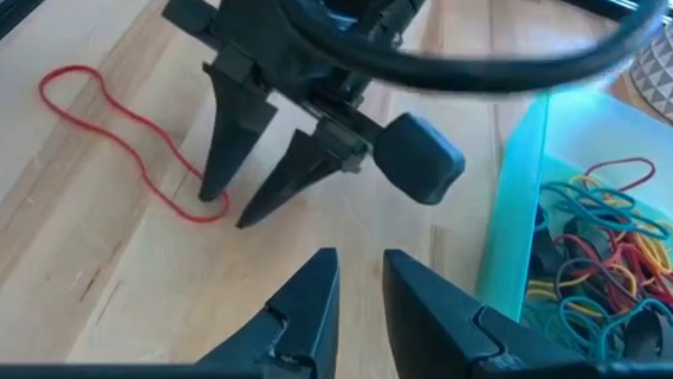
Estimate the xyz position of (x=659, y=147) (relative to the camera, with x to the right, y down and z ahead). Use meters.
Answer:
(0.256, -0.033, 0.361)

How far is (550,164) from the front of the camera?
38.8 cm

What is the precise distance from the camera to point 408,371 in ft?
0.29

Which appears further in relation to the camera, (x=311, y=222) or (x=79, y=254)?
(x=311, y=222)

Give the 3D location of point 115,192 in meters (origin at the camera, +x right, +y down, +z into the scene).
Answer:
(-0.129, 0.002, 0.261)

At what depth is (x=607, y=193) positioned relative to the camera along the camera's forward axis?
37.1 cm

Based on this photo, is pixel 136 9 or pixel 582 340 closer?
pixel 582 340

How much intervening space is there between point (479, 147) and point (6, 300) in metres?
0.33

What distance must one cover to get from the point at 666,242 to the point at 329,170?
11.88 inches

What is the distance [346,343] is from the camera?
0.25 metres

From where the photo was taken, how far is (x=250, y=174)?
11.63 inches

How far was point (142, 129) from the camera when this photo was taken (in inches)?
11.46

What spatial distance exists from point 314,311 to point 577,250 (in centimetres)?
28.5

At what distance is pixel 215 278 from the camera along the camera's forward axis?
249mm

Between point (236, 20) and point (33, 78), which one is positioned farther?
point (33, 78)

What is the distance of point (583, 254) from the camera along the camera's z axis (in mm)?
302

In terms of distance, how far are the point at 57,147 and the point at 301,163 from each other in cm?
15.1

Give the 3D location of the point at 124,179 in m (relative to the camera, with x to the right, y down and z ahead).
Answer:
(-0.127, -0.006, 0.267)

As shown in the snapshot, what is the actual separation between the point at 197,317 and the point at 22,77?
0.20 meters

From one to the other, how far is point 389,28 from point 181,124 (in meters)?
0.15

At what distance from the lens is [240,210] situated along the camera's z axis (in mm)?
278

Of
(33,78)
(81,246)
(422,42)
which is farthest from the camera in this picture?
(422,42)

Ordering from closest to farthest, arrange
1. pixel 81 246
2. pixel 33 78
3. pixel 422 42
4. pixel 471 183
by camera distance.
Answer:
pixel 81 246 → pixel 33 78 → pixel 471 183 → pixel 422 42
